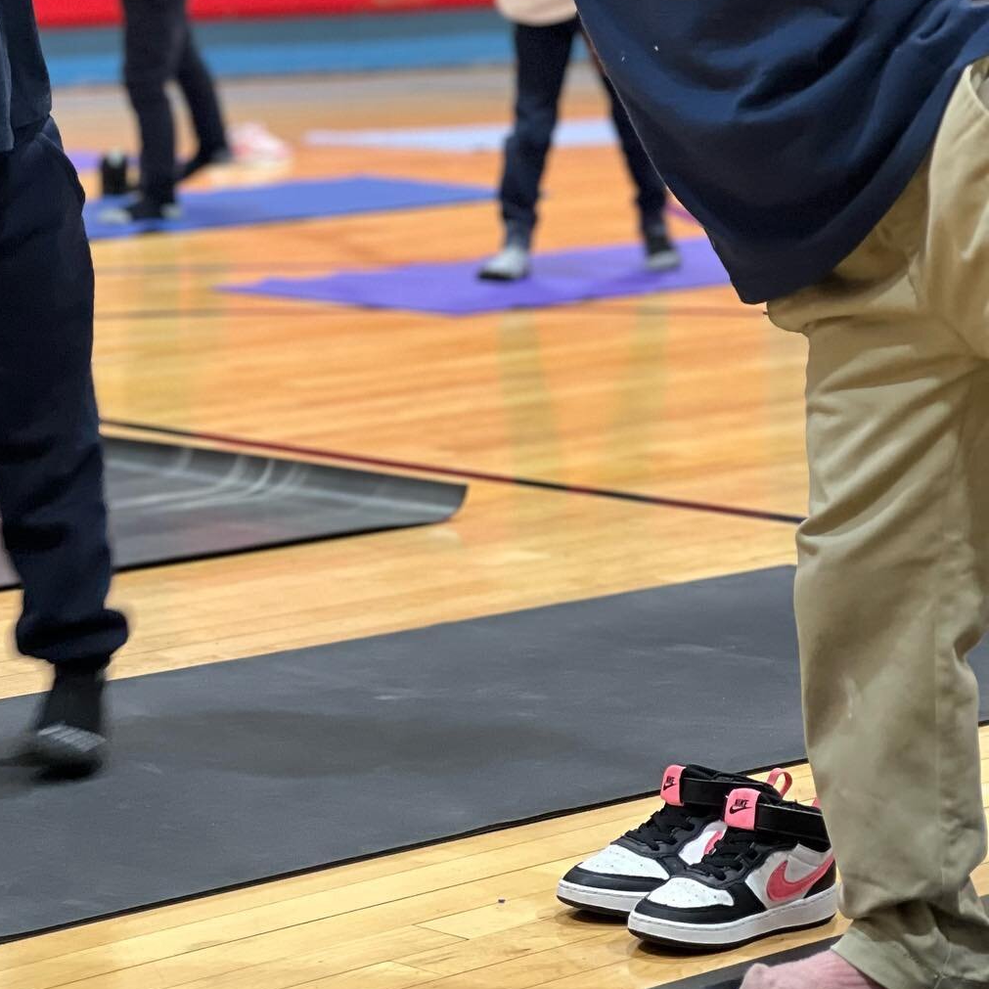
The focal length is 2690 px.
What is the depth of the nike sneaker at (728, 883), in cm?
213.1
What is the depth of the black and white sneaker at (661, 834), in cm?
216.2
